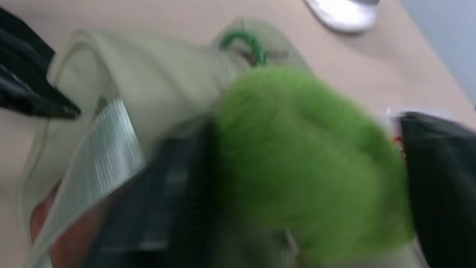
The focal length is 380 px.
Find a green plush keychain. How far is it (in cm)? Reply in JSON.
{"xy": [305, 157], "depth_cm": 8.2}
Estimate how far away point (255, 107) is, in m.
0.09
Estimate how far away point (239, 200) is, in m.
0.09
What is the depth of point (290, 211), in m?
0.08
